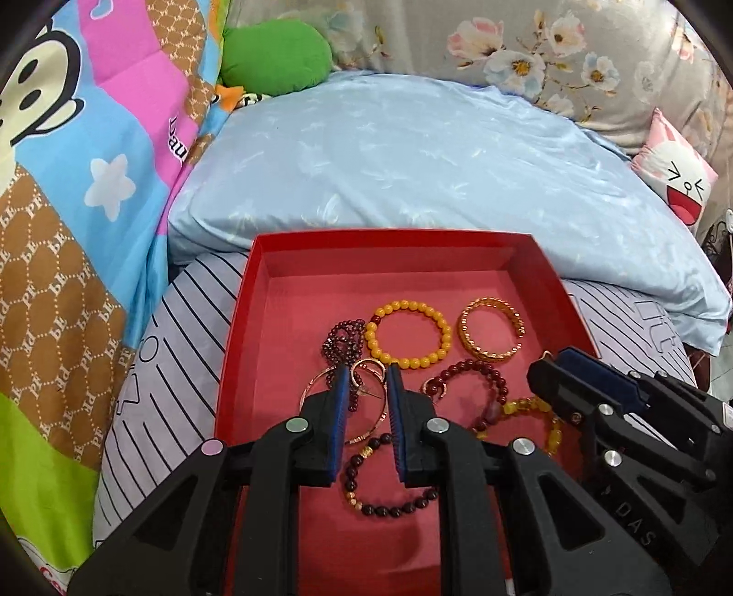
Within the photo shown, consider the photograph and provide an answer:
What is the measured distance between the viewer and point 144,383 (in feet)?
0.553

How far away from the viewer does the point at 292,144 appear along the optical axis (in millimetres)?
333

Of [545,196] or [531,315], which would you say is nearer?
[531,315]

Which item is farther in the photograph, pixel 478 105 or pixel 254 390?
pixel 478 105

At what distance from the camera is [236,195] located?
0.849 ft

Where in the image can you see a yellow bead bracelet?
(407, 333)

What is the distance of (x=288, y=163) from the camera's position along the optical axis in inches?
11.68

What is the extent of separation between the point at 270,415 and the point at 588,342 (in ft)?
0.744

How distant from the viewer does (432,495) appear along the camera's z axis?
0.440 feet

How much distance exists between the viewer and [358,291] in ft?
0.754

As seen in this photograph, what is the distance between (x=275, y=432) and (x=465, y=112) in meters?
0.692

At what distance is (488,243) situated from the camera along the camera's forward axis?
0.225 m

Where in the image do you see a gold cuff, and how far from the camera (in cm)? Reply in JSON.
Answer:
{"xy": [490, 334], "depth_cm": 20.9}

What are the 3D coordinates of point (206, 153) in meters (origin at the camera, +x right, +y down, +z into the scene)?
(-0.235, -0.212, 0.327)

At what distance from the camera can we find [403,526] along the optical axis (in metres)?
0.126

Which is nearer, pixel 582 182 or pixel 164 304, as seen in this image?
pixel 164 304

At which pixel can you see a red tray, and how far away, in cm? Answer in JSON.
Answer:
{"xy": [390, 247], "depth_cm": 22.2}

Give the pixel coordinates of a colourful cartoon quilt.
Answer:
(68, 183)

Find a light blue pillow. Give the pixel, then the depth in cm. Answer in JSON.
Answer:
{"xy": [412, 151], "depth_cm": 33.4}

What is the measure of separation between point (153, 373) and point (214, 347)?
0.063m

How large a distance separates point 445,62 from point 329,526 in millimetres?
1066

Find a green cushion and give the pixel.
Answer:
[274,55]

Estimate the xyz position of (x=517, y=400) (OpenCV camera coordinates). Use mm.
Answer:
(107, 73, 170)
